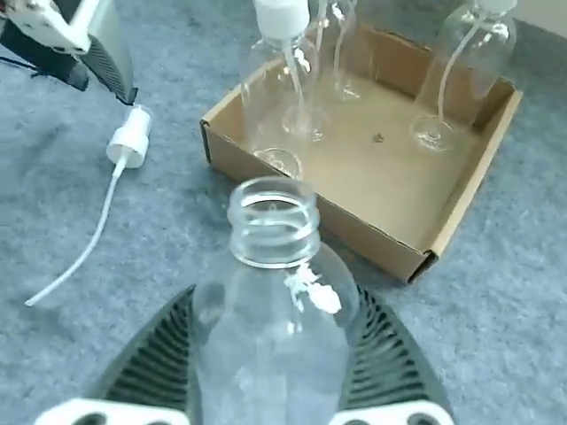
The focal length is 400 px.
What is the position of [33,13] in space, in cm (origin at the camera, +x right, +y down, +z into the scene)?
(-10.9, -8.3, 16.6)

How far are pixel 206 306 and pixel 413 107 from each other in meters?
0.256

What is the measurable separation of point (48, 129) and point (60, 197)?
60 millimetres

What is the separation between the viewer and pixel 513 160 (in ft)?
0.947

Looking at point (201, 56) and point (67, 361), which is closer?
point (67, 361)

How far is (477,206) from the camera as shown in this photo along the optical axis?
264 millimetres

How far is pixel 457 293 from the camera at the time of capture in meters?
0.230

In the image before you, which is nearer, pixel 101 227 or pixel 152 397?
pixel 152 397

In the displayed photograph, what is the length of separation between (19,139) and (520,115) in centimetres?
36.6

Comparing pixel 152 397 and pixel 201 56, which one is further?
pixel 201 56

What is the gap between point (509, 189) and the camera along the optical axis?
0.274m

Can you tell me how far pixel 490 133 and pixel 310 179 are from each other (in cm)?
12.0

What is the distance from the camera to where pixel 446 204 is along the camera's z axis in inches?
10.32

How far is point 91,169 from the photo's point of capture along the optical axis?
10.18 inches

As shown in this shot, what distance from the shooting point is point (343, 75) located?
29.2 cm

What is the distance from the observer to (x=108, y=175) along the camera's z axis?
0.257 m

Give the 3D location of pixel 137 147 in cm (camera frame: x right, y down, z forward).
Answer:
(-9.7, -4.1, 24.9)

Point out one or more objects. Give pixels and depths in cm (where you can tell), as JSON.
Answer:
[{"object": "clear bottle", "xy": [274, 310]}, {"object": "cardboard box", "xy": [355, 235], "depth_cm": 22.1}]
